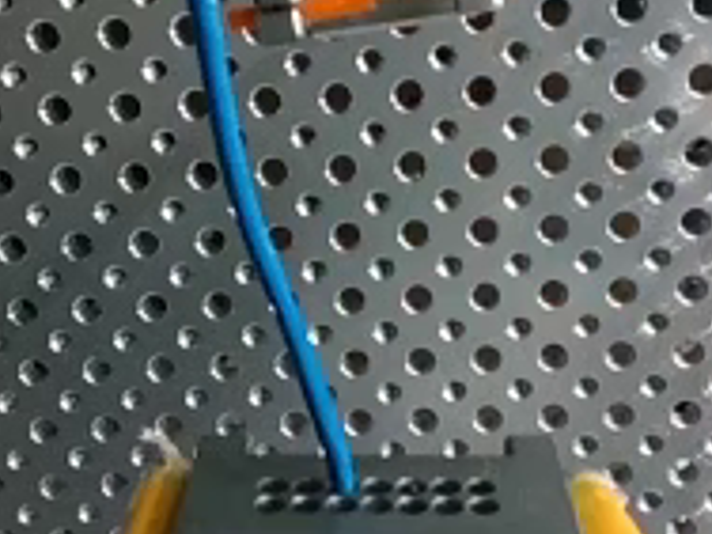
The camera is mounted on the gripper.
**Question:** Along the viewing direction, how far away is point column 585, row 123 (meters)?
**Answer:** approximately 0.325 m

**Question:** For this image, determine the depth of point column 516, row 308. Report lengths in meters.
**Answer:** approximately 0.338 m

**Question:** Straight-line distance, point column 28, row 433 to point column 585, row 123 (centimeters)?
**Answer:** approximately 19.6 cm

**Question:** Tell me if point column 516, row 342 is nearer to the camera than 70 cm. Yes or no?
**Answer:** yes

